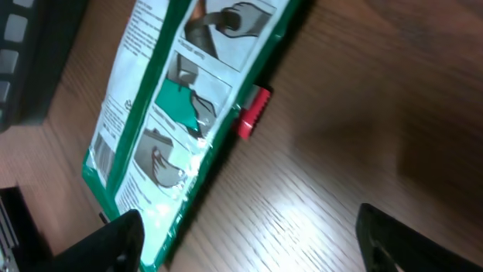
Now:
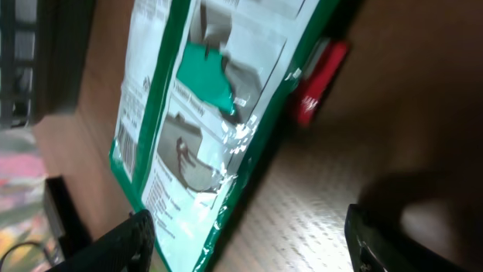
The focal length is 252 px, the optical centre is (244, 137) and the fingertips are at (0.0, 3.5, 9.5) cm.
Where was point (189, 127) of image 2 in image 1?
[162, 139]
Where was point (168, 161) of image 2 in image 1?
[143, 165]
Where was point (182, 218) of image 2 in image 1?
[152, 209]
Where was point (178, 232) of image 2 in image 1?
[147, 222]
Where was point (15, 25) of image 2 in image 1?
[2, 43]
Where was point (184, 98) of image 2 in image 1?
[160, 118]
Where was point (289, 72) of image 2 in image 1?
[234, 105]
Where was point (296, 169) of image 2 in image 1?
[239, 171]
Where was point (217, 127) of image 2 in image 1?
[184, 139]
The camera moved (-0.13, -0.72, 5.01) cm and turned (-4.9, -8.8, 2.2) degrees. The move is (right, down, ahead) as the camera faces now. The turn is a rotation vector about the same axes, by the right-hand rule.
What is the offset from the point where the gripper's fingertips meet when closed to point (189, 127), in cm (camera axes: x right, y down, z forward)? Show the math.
Same point in image 1: (162, 139)
Lens distortion: small, but the parallax is too slight for a reliable depth
Depth by eye ≈ 12.3 cm
Right of the camera = (x - centre x) * depth / focal length = (189 - 244) * 12.3 / 252 = -2.7 cm
Down from the camera = (y - centre y) * depth / focal length = (127 - 137) * 12.3 / 252 = -0.5 cm
From the fingertips = (right, down, depth) - fingertips = (-2.7, -0.5, 12.3) - (0.0, 3.5, 9.5) = (-2.7, -4.0, 2.8) cm
If I closed now, would that point be between the fingertips? no
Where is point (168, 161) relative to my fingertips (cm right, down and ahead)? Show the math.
Same point in image 1: (143, 165)
Lens distortion: small
Without the rotation = (143, 165) rotated by (4.9, 8.8, -2.2) degrees = (187, 145)
Parallax in x = 187 - 168 = 19 px
Pixels from centre = 187 - 244 = -57 px
Depth = (focal length * move right - pixels from centre * move ahead) / parallax = (252 * (-0.13) - (-57) * 5.01) / 19 = (-32.76 - (-285.57)) / 19 = 252.81 / 19 = 13.3 cm
Right of the camera = (x - centre x) * depth / focal length = (168 - 244) * 13.3 / 252 = -4.0 cm
Down from the camera = (y - centre y) * depth / focal length = (161 - 137) * 13.3 / 252 = 1.3 cm
From the fingertips = (right, down, depth) - fingertips = (-4.0, 1.3, 13.3) - (0.0, 3.5, 9.5) = (-4.0, -2.2, 3.8) cm
If I closed now, would that point be between the fingertips? no
